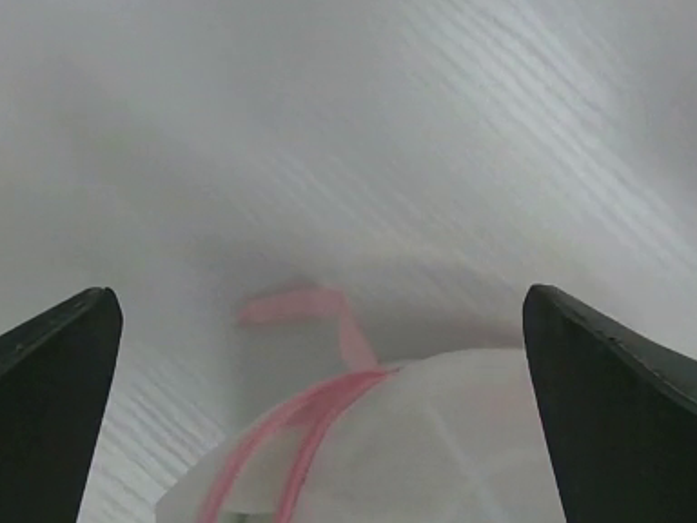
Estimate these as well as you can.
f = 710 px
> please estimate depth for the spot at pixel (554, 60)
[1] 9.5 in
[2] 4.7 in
1
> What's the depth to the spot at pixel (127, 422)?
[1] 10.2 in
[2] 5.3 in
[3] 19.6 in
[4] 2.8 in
1
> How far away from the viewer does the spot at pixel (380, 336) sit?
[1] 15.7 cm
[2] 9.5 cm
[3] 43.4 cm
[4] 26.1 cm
4
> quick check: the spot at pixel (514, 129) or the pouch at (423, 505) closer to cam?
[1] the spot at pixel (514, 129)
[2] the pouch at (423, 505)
2
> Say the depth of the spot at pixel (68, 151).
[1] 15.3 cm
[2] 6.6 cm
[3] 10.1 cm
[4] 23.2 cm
4
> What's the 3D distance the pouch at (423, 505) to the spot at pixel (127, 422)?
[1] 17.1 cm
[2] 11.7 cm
2
